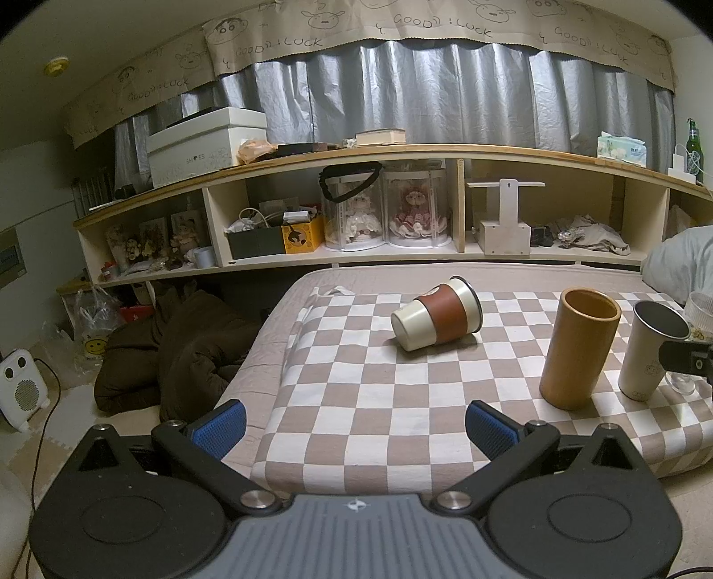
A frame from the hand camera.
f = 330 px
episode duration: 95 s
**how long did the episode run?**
The episode ran for 95 s.

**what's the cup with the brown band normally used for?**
It's normally used for holding drinks.

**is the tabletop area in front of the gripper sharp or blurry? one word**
Sharp

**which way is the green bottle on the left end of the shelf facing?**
It's on the right end.

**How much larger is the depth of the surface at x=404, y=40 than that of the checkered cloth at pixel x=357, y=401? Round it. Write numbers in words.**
Forty-two centimetres.

